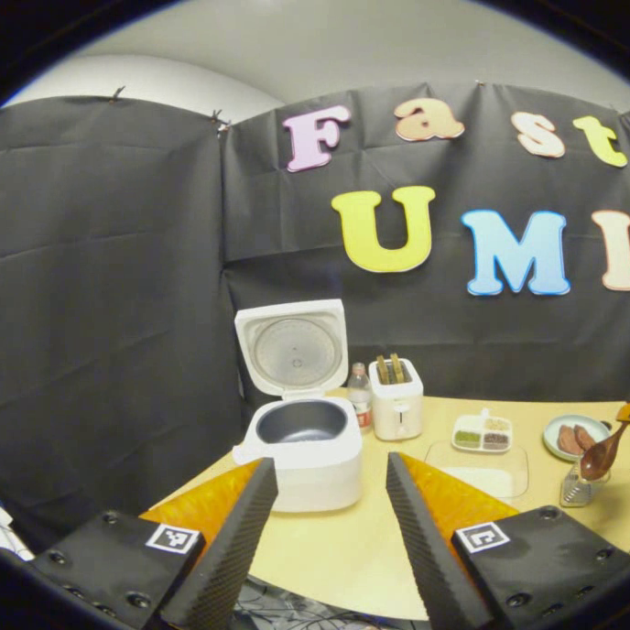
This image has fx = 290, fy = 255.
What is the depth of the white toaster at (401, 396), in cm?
77.0
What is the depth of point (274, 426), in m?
0.708
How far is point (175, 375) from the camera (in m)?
1.010
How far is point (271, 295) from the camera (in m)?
1.189
